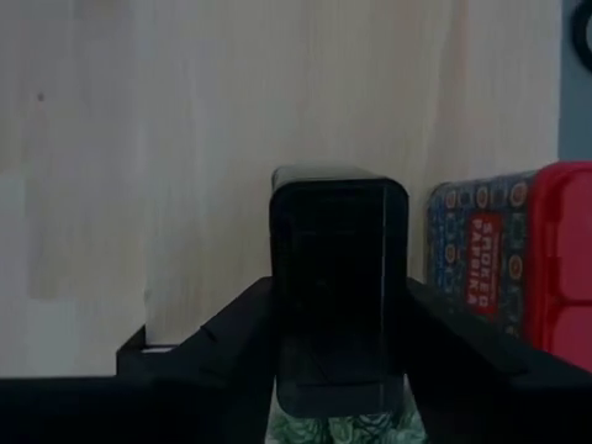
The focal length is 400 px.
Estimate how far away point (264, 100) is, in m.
0.17
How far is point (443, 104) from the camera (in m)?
0.18
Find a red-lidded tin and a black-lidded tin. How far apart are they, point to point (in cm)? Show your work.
Red-lidded tin: pixel (561, 264), depth: about 10.3 cm
Black-lidded tin: pixel (339, 290), depth: about 8.6 cm
Gap in the image plane: about 6.0 cm
Depth gap = 10.3 - 8.6 = 1.7 cm
Distance = sqrt(gap in the image plane^2 + depth gap^2) = sqrt(6.0^2 + 1.7^2) = 6.2 cm
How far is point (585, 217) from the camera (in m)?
0.10
